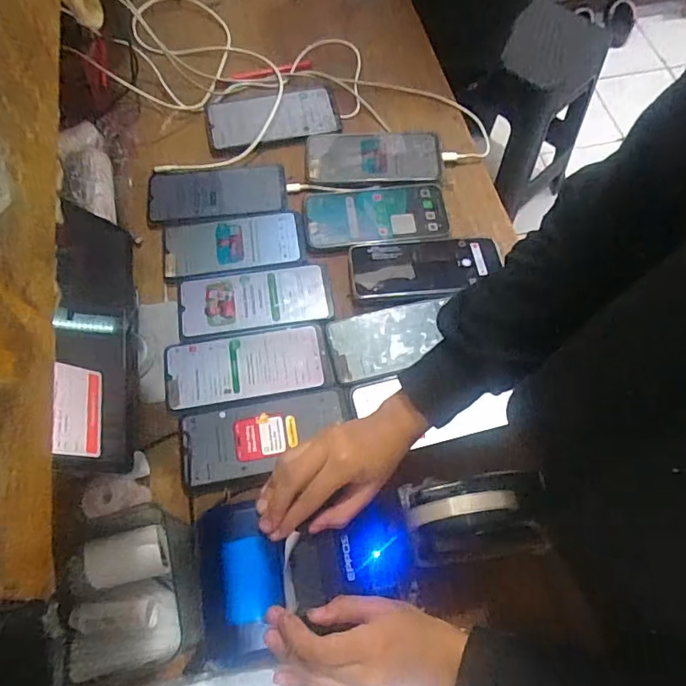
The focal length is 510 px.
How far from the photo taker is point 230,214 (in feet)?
1.975

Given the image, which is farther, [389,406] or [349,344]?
[349,344]

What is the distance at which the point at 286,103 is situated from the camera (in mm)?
669

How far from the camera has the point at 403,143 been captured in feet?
2.118

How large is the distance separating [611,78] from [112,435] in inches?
81.88

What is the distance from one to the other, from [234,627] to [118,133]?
0.576 meters

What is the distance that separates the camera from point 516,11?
0.876m

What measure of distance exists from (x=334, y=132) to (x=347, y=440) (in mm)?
440

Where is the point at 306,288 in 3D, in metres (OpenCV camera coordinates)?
(-0.041, -0.061, 0.567)

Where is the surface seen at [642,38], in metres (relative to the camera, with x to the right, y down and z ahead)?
(1.094, -1.112, 1.848)

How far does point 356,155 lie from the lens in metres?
0.641

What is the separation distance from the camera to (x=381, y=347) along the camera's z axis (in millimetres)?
532

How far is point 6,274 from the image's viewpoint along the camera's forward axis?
149 mm

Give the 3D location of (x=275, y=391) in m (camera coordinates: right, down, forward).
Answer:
(-0.068, 0.049, 0.515)

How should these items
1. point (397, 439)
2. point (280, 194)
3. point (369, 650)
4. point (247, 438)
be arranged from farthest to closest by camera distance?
point (280, 194)
point (247, 438)
point (397, 439)
point (369, 650)

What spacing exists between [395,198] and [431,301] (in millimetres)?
152

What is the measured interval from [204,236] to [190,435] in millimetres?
237

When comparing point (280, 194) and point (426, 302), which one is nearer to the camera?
point (426, 302)

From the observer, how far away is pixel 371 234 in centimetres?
59.2

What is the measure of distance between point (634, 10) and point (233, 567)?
2445mm

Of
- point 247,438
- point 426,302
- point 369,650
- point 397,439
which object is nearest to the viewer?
point 369,650

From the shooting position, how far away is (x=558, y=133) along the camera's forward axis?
1.437 meters
